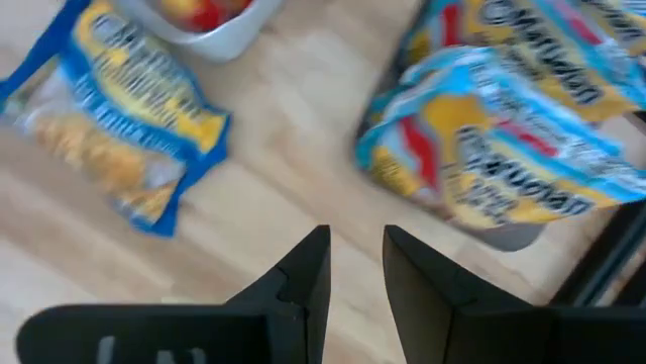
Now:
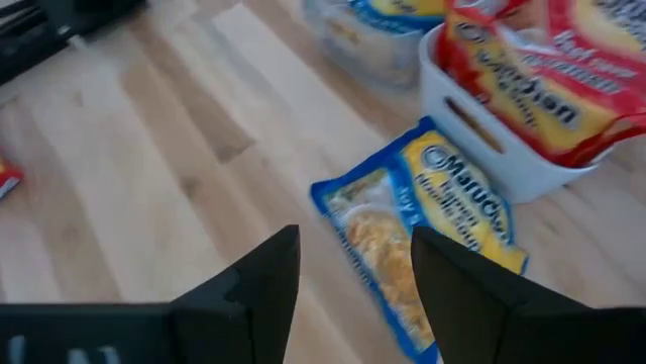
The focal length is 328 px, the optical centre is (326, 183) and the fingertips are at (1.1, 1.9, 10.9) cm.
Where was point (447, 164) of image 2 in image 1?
[123, 37]
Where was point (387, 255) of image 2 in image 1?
[90, 152]
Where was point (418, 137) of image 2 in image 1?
[86, 7]
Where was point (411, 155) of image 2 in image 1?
[83, 32]
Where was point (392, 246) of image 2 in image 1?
[90, 142]
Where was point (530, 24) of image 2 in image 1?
out of view
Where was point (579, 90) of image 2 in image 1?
out of view
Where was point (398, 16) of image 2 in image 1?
out of view
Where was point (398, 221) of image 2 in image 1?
[83, 117]
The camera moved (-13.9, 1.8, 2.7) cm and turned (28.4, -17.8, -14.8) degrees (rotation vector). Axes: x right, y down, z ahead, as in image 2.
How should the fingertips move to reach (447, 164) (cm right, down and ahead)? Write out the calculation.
Same point in image 1: (123, 37)
Lens distortion: small
Corrected for the turn = (123, 37) rotated by (-28.4, 17.8, 14.8) degrees = (273, 188)
Parallax in x = 273 - 447 = -174 px
Pixels from centre = 273 - 326 = -53 px
Depth = (focal length · move right - pixels from centre · move ahead) / parallax = (328 · (-13.9) - (-53) · 2.7) / (-174) = (-4559.2 - (-143.1)) / (-174) = -4416.1 / (-174) = 25.4 cm
Right of the camera = (x - centre x) · depth / focal length = (447 - 326) · 25.4 / 328 = 9.4 cm
Down from the camera = (y - centre y) · depth / focal length = (164 - 183) · 25.4 / 328 = -1.5 cm
From the fingertips = (right, down, depth) - fingertips = (9.4, -1.5, 25.4) - (1.1, 1.9, 10.9) = (8.3, -3.4, 14.5) cm
Between the fingers? no
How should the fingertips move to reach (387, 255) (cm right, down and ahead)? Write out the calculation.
Same point in image 1: (90, 152)
Lens distortion: small
Corrected for the turn = (90, 152) rotated by (-28.4, 17.8, 14.8) degrees = (208, 271)
Parallax in x = 208 - 387 = -179 px
Pixels from centre = 208 - 326 = -118 px
Depth = (focal length · move right - pixels from centre · move ahead) / parallax = (328 · (-13.9) - (-118) · 2.7) / (-179) = (-4559.2 - (-318.6)) / (-179) = -4240.6 / (-179) = 23.7 cm
Right of the camera = (x - centre x) · depth / focal length = (387 - 326) · 23.7 / 328 = 4.4 cm
Down from the camera = (y - centre y) · depth / focal length = (255 - 183) · 23.7 / 328 = 5.2 cm
From the fingertips = (right, down, depth) - fingertips = (4.4, 5.2, 23.7) - (1.1, 1.9, 10.9) = (3.3, 3.3, 12.8) cm
Between the fingers? no
